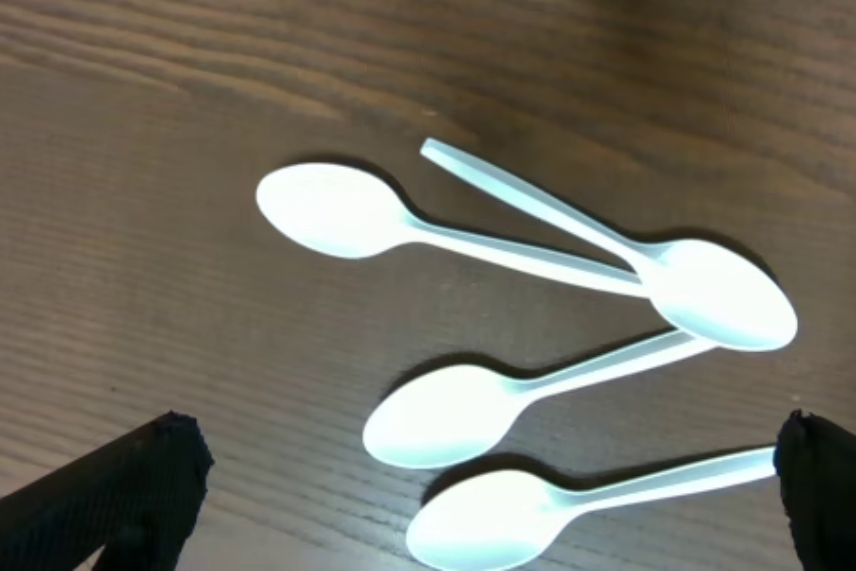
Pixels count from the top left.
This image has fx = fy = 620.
Operator: Relative to the gripper, where exactly is the white plastic spoon located at (486, 526): left/right, above/below, ahead/behind in mm?
Robot: right by 1, down by 143, forward by 98
